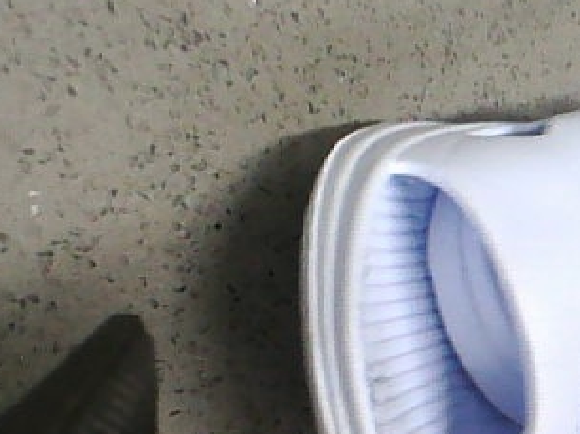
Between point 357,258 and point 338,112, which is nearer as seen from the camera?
point 357,258

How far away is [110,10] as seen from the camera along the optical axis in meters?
0.224

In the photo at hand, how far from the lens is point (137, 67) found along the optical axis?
0.741ft

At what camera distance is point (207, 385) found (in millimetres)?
218

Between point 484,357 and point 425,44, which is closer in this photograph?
point 484,357

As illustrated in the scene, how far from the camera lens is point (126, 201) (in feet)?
0.708

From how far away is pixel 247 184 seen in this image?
0.238 metres

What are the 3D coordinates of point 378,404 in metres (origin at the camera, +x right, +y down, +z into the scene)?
(0.019, 0.040, 0.203)

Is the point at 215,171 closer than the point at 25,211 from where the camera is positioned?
No

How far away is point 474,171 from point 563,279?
0.033 meters

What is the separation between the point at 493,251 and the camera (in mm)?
215

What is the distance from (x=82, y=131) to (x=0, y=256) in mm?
33

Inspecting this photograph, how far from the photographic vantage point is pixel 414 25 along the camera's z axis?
29.1cm

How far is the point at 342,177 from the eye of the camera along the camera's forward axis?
0.698ft

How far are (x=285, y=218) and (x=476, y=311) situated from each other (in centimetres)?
5.5

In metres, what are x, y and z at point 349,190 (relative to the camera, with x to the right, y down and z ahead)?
(0.013, -0.006, 0.211)

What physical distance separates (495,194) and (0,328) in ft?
0.367

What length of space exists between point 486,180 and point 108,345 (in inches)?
5.35

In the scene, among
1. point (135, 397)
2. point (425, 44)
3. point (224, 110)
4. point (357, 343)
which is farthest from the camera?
point (425, 44)

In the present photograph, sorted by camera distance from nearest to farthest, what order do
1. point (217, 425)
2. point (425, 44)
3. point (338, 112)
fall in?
1. point (217, 425)
2. point (338, 112)
3. point (425, 44)

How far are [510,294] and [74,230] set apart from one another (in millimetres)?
98

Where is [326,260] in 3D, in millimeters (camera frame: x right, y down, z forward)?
(8, 9, 205)

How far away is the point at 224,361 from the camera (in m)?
0.222
